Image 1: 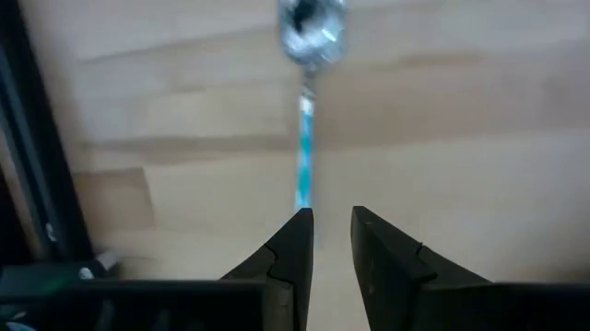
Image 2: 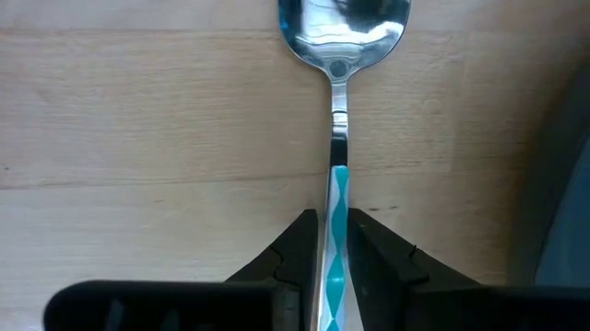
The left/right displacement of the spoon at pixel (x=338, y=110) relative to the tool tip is 0.3 centimetres to the right.
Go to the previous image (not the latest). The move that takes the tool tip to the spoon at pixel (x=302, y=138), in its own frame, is 0.7 centimetres to the left, 0.6 centimetres up and 9.7 centimetres forward.
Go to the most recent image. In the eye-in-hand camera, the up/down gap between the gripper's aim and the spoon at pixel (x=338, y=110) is 4.0 centimetres up.
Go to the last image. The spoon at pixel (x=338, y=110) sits 9.3 centimetres from the camera.
